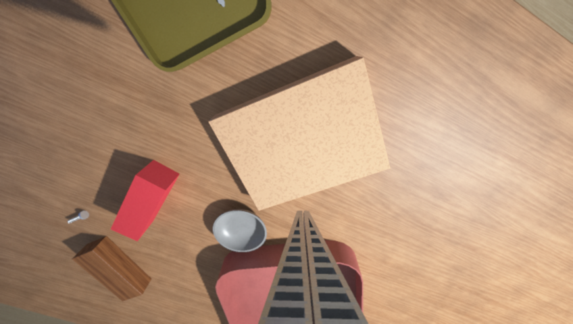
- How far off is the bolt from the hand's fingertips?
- approx. 44.6 centimetres
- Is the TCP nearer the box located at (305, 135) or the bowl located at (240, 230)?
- the box
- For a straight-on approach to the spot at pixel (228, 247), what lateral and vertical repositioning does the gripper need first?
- 11.5 centimetres to the left, then 23.4 centimetres down
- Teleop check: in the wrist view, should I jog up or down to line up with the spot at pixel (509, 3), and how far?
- 12.8 centimetres up
